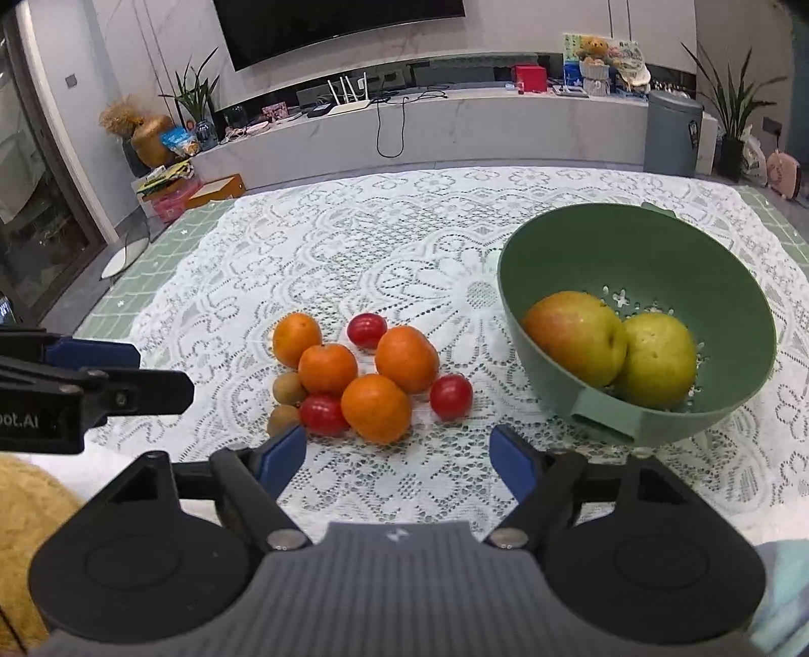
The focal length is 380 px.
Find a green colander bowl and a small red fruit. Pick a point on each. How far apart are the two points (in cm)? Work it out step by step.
Green colander bowl: pixel (638, 259), depth ≈ 27.0 cm
Small red fruit: pixel (450, 393), depth ≈ 24.5 cm
Gap across the image ≈ 19.9 cm
Depth gap = 27.0 − 24.5 = 2.5 cm
Distance = √(gap across the image² + depth gap²) = √(19.9² + 2.5²) = 20.1 cm
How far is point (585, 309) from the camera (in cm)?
19.4
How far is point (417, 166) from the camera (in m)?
1.651
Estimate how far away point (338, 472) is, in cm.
24.2
